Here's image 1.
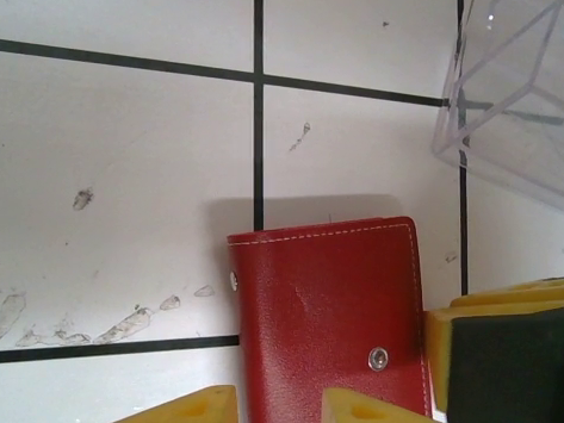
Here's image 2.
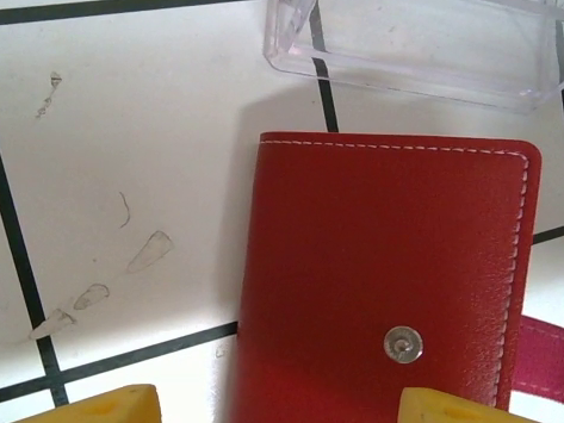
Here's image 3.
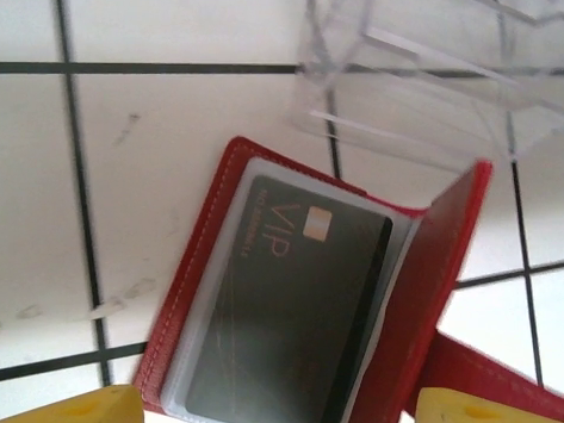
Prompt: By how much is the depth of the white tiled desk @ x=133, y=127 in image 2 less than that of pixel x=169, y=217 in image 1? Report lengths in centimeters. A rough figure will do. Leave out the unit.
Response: 3

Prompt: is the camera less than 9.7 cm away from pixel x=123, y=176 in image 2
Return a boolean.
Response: false

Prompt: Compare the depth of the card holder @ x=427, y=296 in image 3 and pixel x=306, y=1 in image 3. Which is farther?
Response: pixel x=306, y=1 in image 3

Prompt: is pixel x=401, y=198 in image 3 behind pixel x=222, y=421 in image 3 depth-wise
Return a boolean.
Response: true

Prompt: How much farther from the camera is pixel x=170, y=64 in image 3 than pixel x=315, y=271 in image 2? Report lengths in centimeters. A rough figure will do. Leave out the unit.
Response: 5

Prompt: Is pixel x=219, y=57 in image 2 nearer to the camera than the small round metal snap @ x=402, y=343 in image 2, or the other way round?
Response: small round metal snap @ x=402, y=343 in image 2

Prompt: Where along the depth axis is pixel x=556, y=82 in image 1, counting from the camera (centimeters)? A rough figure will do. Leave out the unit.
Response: 25

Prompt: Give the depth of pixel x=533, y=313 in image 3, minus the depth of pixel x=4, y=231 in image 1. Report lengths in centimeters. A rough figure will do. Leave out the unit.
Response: 9

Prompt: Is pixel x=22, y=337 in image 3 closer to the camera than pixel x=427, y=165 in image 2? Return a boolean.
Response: false

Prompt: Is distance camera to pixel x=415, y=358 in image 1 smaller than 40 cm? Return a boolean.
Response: true

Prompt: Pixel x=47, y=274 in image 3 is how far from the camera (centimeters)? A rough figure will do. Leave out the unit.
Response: 16

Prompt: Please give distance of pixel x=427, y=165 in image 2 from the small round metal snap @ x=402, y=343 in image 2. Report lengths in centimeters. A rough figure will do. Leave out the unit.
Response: 4

